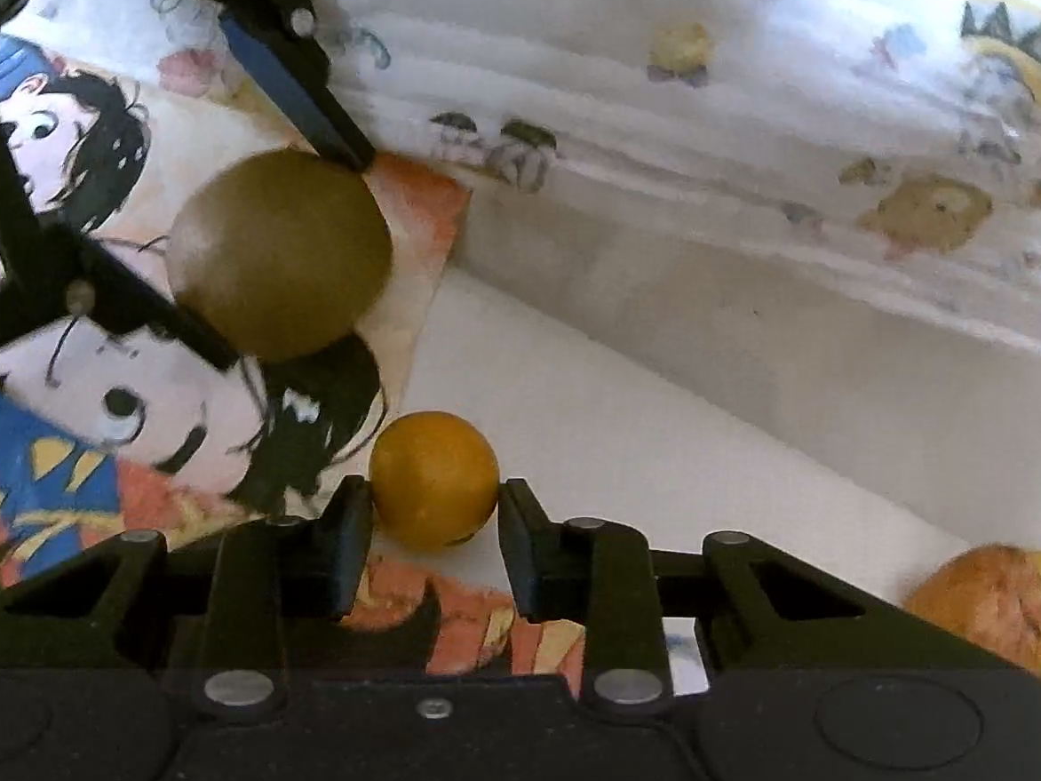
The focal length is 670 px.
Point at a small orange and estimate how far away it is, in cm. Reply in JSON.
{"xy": [434, 475], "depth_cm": 13.2}
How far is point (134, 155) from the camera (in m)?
0.204
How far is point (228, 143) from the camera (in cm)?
21.2
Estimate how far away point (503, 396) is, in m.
0.199
